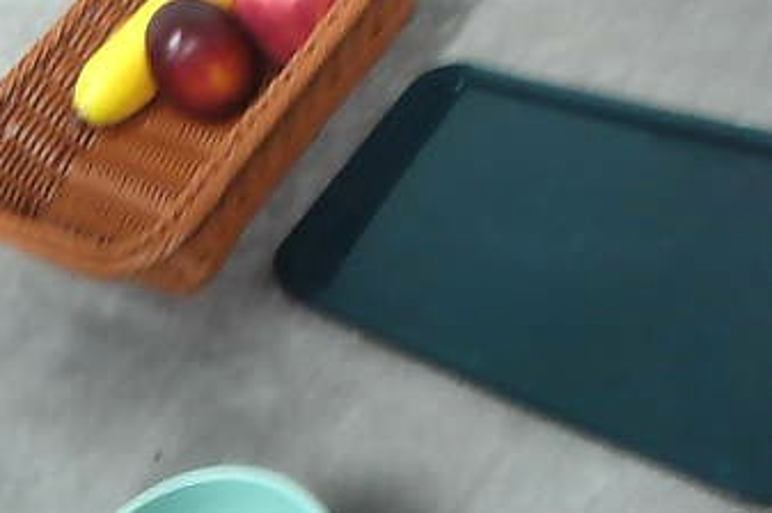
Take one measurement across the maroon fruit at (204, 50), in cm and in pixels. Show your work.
Physical span ≈ 5.7 cm
Edges: (180, 107), (223, 9)
Span in pixels = √((223 - 180)² + (107 - 9)²) = 107 px
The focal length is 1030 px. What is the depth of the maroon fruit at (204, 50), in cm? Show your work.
Depth = focal length × physical span / span in pixels = 1030 × 5.7 / 107 = 54.9 cm
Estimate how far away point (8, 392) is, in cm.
52.7
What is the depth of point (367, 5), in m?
0.535
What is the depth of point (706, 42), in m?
0.498
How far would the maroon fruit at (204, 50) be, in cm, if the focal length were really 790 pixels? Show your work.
Depth = focal length × physical span / span in pixels = 790 × 5.7 / 107 = 42.1 cm
